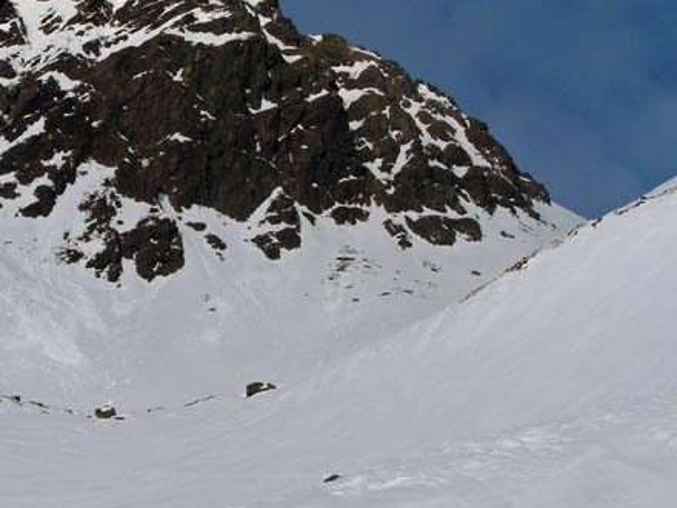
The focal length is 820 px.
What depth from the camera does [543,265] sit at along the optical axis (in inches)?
1326

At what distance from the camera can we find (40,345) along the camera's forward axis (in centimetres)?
6458

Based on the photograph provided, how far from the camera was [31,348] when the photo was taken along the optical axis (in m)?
63.6

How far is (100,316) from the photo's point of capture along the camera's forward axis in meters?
72.4

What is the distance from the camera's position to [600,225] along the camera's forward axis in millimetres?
34524

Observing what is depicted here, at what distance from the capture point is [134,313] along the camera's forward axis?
2922 inches

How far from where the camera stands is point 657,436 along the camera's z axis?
15.5 metres

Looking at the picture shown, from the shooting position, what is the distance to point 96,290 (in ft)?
251
